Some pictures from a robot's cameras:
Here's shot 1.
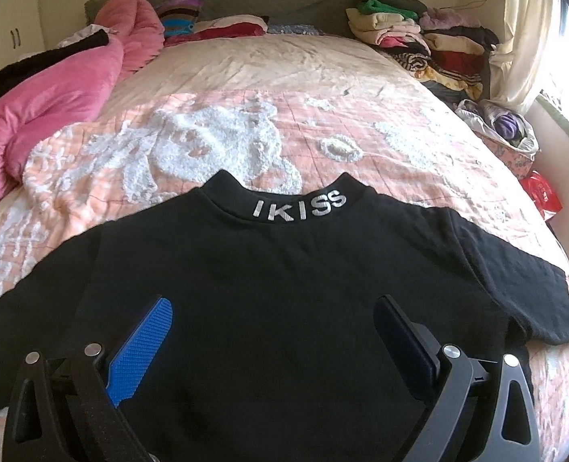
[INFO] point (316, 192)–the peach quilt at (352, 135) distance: 17.4 centimeters
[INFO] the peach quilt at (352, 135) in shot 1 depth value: 34.9 centimeters
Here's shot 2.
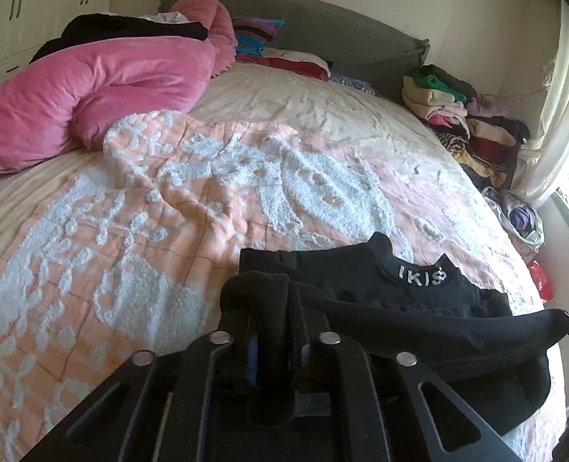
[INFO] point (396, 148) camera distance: 68.0 centimeters
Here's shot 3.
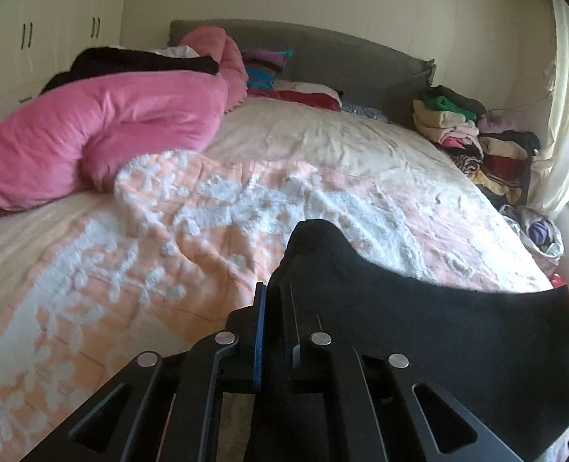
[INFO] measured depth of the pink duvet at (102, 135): 31.8 centimeters
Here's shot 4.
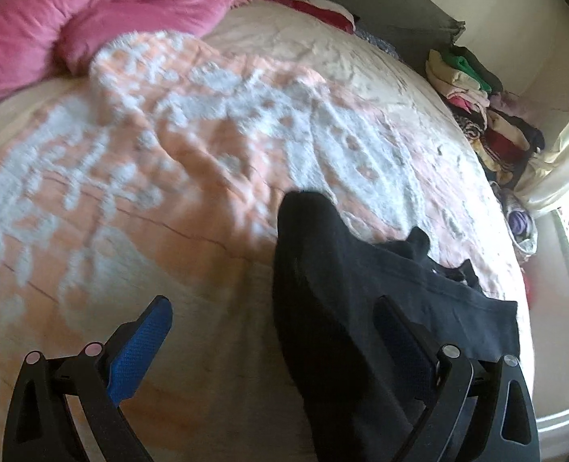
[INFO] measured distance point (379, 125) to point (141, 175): 38.3 centimeters
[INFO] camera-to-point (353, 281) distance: 14.8 centimeters
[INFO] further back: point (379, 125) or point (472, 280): Point (379, 125)
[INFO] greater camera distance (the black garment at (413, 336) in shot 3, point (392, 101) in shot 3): Point (392, 101) in shot 3
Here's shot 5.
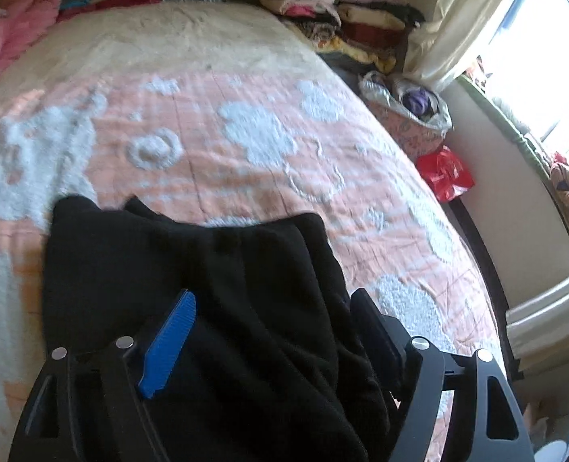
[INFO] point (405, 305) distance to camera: 23.0 centimeters
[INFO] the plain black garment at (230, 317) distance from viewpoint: 15.2 centimeters
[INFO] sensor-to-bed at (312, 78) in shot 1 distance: 54.9 centimeters
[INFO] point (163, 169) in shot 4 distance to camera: 16.2 centimeters
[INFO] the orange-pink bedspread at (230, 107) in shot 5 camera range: 32.3 centimeters
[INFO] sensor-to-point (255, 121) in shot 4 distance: 23.9 centimeters
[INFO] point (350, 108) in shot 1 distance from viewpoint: 42.7 centimeters
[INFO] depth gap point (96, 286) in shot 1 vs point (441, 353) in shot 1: 9.0 centimeters
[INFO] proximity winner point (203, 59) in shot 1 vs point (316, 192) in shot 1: Point (316, 192) in shot 1
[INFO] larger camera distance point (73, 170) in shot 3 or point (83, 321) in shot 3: Point (73, 170) in shot 3
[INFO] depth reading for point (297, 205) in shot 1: 22.7 centimeters
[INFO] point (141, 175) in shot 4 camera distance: 15.5 centimeters
